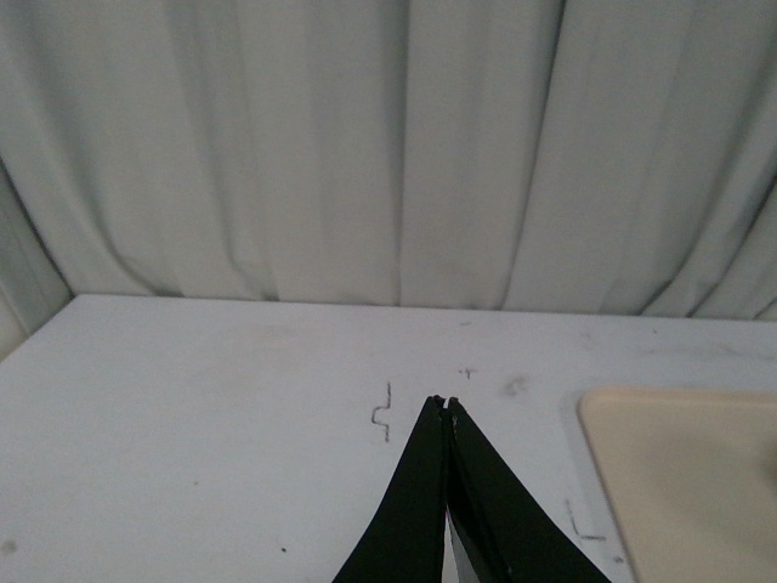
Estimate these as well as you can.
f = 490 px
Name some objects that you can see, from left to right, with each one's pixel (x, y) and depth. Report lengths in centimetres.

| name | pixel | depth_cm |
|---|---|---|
| gray curtain | [571, 156] | 42.9 |
| beige tray | [688, 476] | 37.5 |

